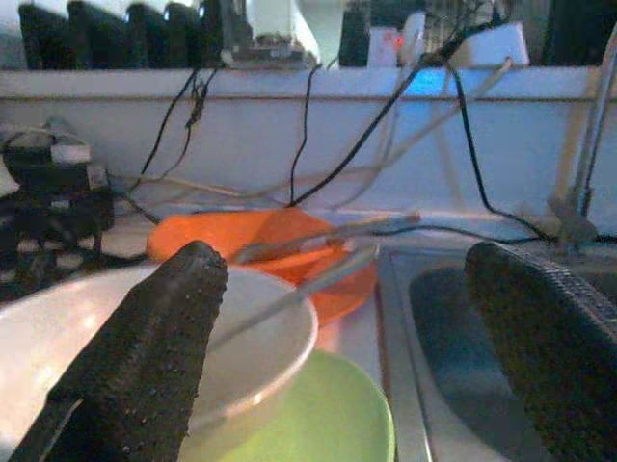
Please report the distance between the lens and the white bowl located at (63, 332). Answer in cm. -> 22 centimetres
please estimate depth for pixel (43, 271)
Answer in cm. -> 40 centimetres
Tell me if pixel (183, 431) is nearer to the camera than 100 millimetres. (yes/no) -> yes
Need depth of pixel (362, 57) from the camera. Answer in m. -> 0.57 metres
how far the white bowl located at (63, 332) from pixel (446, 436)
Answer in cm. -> 22 centimetres
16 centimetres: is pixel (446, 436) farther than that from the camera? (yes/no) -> yes
